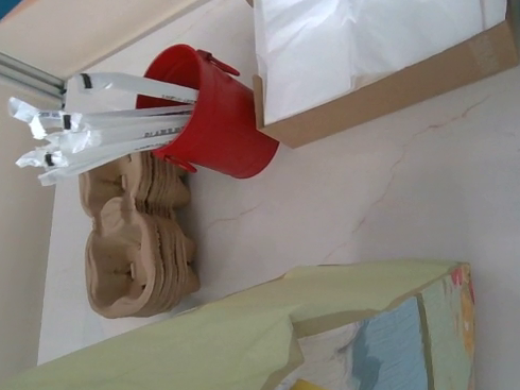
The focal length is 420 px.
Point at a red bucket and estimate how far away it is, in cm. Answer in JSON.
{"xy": [220, 139], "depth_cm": 38.1}
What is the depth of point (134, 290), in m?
0.459
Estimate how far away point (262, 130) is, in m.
0.381
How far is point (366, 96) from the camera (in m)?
0.335
